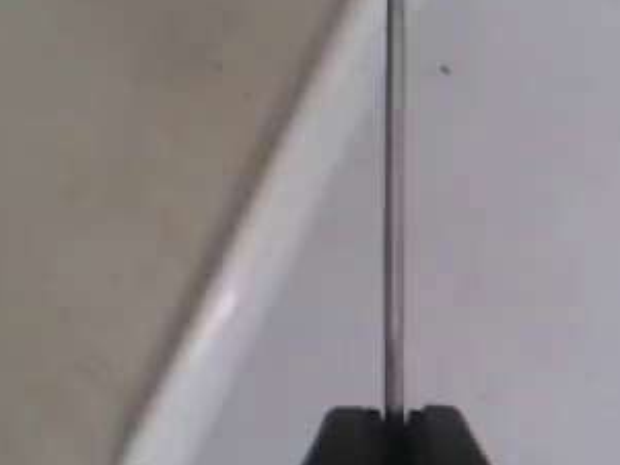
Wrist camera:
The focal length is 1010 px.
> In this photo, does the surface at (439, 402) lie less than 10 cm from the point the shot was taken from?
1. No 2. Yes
1
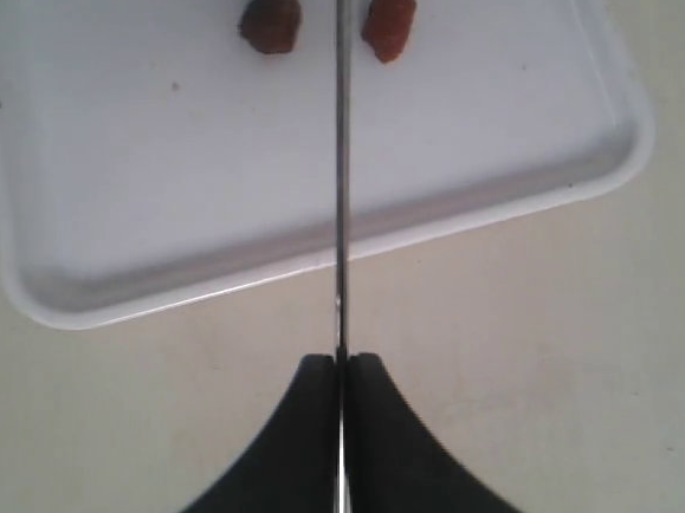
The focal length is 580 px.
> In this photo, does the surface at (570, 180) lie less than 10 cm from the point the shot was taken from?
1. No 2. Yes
1
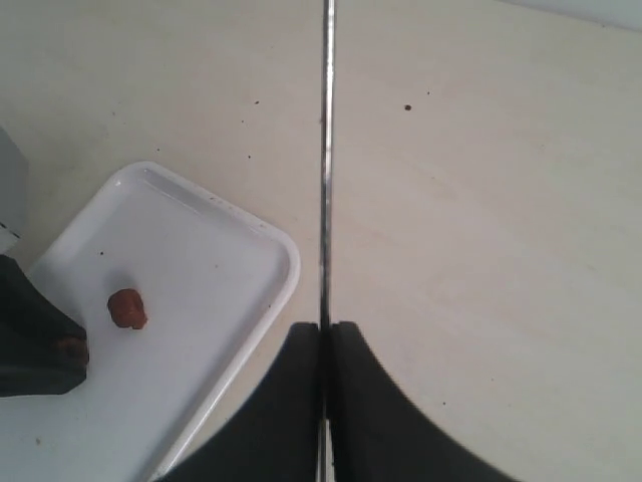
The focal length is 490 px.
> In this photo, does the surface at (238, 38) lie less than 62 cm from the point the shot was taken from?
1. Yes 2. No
1
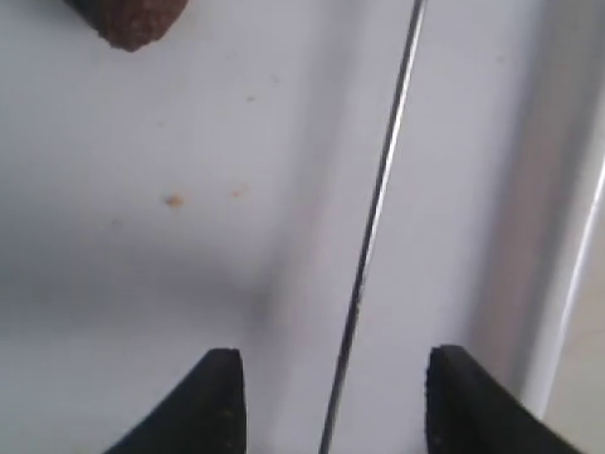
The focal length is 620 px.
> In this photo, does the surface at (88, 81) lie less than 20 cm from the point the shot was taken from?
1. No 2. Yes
2
